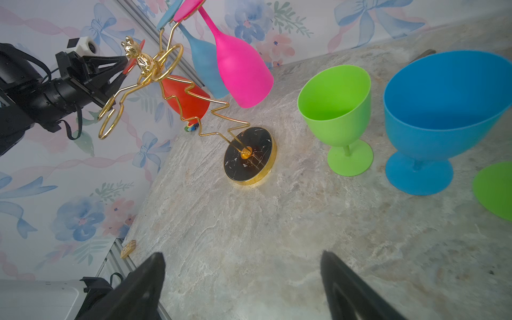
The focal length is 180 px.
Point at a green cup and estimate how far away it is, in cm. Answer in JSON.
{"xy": [335, 97], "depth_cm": 26.4}
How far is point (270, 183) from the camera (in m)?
0.416
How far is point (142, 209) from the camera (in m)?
0.689
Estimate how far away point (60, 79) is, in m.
0.329
